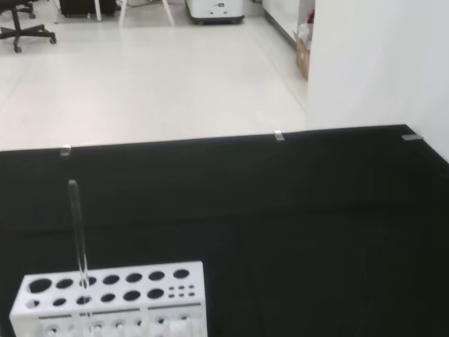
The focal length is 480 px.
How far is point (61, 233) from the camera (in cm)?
85.3
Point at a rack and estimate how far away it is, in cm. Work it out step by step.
Position in the image: (112, 316)
Edges: (14, 330), (206, 314)
Span in the image = √((206 - 14)² + (330 - 314)²) = 193 px
True span ≈ 22.9 cm
Depth = focal length × true span / span in the image = 480 × 22.9 / 193 = 57.0 cm
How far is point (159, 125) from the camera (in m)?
2.990
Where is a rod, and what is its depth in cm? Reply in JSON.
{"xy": [79, 241], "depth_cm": 55.8}
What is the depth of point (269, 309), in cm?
69.6
